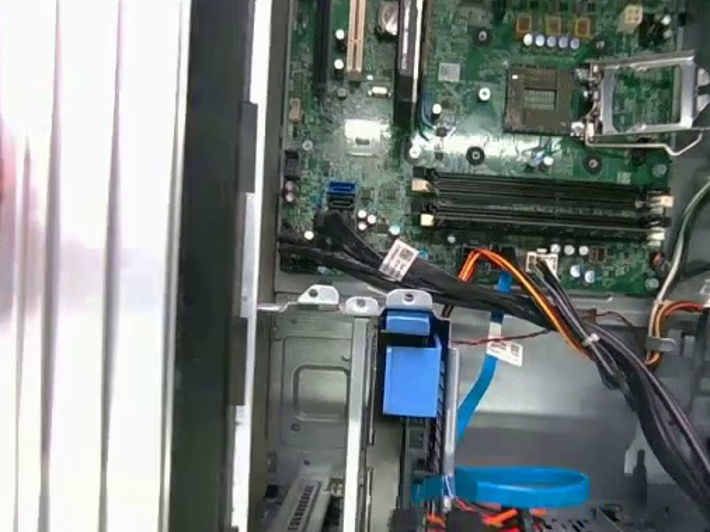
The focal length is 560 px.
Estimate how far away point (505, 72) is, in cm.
35.0
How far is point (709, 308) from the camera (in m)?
0.294
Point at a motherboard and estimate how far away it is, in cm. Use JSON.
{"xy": [445, 98], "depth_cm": 35.0}
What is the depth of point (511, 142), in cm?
35.2
